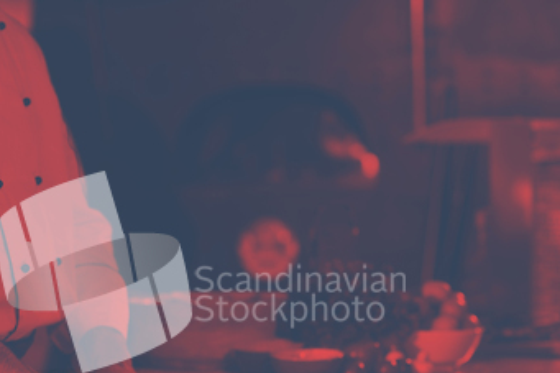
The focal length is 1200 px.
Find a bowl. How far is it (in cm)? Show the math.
Pixel: (447, 345)
Endpoints: (411, 345), (480, 342)
Apparent size = sqrt((480 - 411)^2 + (345 - 342)^2) = 69 px
True size ≈ 13.0 cm
Distance from the camera = focal length * true size / apparent size = 1200 * 13.0 / 69 = 226.1 cm
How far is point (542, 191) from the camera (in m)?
3.089
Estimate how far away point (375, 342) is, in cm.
221.2
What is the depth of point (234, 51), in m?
3.030
